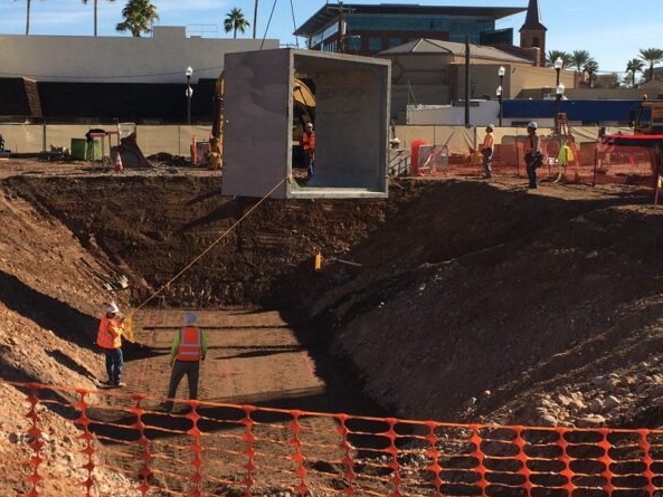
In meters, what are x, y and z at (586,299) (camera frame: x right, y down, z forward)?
(4.43, 0.89, 15.79)

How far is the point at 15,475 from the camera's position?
8715 mm

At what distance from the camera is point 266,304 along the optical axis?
2466 centimetres

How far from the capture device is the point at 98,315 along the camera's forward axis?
70.5 feet

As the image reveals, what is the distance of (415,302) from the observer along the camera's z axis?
1968cm

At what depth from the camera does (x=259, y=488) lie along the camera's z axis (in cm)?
1080

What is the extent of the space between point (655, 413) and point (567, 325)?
4953 millimetres

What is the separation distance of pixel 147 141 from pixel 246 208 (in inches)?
722

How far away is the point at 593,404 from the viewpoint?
11211 millimetres

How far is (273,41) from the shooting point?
66.1m

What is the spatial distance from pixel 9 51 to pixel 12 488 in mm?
52015

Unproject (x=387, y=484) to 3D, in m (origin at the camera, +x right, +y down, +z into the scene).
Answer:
(0.68, 2.89, 11.17)

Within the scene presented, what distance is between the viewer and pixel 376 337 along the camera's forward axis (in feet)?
62.4

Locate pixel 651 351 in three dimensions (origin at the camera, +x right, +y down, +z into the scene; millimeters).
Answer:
(4307, 1382, 12275)

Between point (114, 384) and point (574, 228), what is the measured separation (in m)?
10.0

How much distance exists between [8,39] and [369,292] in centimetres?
4120

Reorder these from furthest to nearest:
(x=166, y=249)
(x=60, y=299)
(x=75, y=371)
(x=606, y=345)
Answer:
(x=166, y=249) → (x=60, y=299) → (x=75, y=371) → (x=606, y=345)

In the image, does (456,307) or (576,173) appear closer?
(456,307)

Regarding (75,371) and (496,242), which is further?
(496,242)

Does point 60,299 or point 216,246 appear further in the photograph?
point 216,246

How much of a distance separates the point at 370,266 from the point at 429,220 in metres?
2.25

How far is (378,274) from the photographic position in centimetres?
2406

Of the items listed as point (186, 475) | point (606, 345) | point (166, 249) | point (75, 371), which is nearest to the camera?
point (186, 475)
